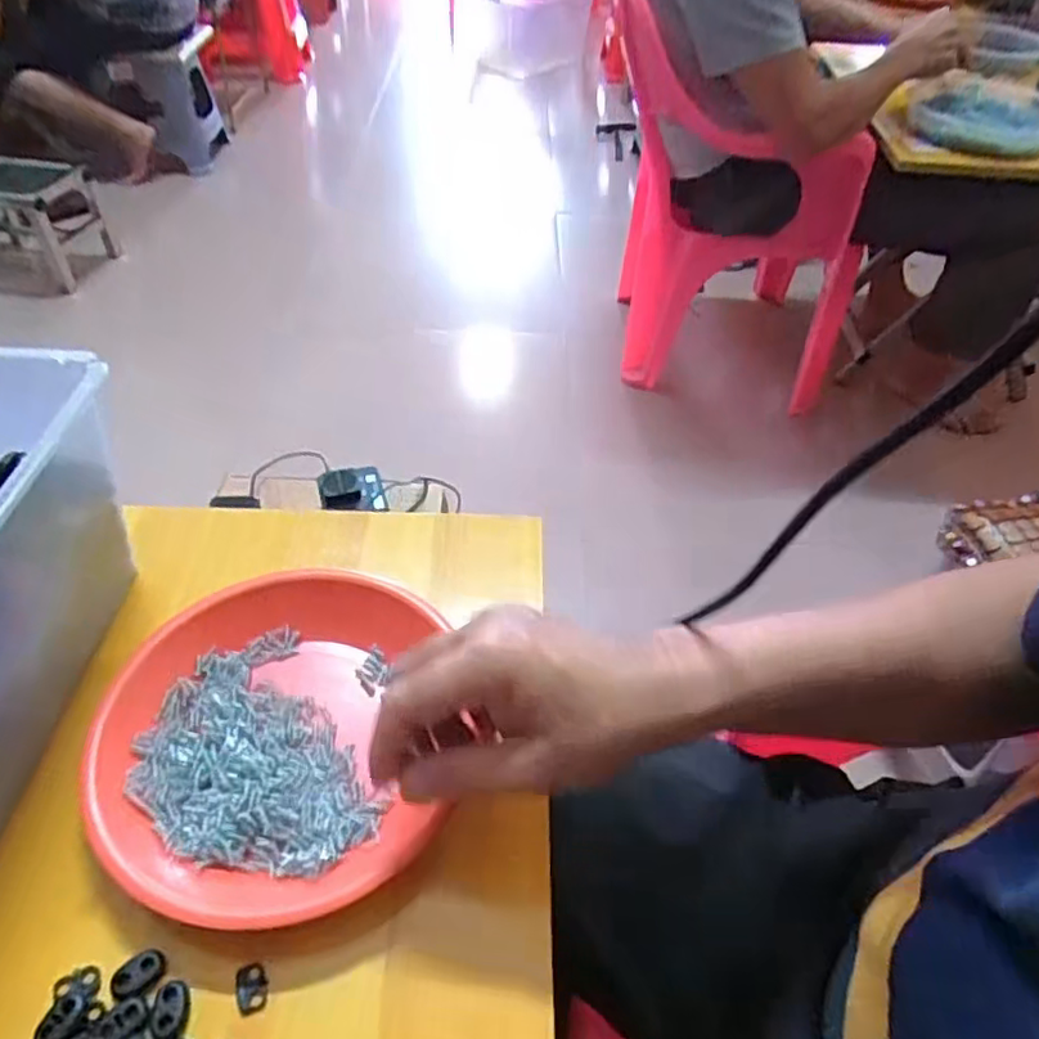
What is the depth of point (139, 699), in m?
0.379
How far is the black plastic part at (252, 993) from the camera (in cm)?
32.5
